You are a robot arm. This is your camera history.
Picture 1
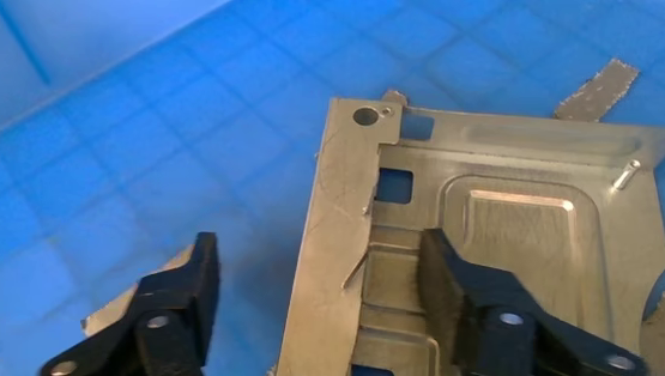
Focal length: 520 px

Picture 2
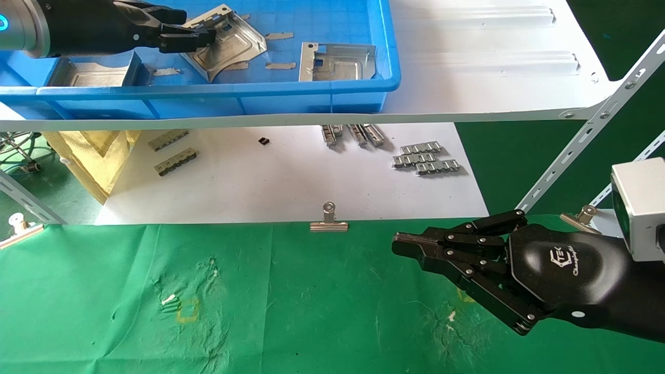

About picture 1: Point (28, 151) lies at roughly 237 mm from the camera.
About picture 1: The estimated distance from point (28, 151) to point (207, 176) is 93 mm.
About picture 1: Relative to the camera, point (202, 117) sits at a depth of 245 mm.
